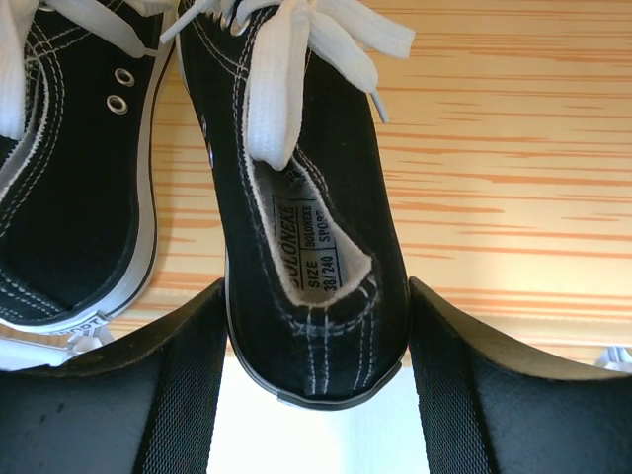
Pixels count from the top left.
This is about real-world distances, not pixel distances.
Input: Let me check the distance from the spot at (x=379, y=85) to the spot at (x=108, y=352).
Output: I get 187 mm.
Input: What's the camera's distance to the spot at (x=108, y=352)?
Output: Roughly 82 mm.
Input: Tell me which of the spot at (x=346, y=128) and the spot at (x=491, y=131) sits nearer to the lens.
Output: That would be the spot at (x=346, y=128).
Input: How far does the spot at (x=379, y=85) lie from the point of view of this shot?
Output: The spot at (x=379, y=85) sits about 213 mm away.
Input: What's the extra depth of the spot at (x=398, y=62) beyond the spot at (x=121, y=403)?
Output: About 154 mm.
